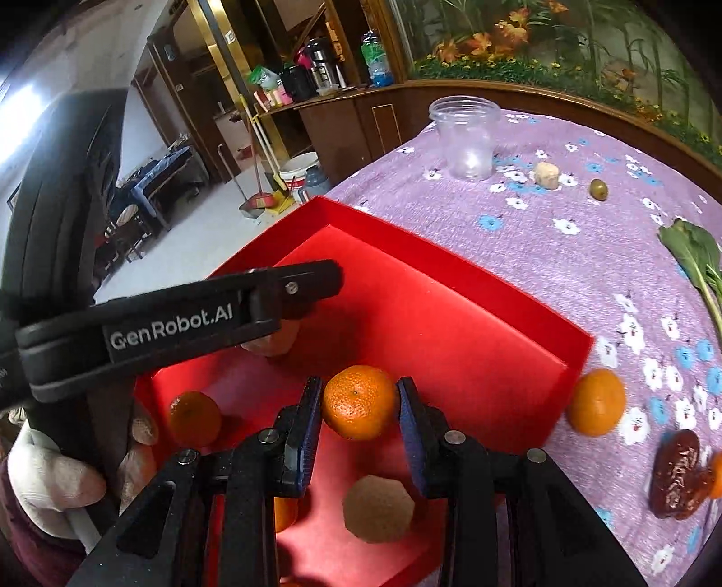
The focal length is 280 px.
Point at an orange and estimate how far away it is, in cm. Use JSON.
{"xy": [359, 398], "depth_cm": 10.1}
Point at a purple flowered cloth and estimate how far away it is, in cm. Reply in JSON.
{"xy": [592, 259], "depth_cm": 16.1}
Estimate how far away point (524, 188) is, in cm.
23.1
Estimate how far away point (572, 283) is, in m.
0.153
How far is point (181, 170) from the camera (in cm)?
265.9
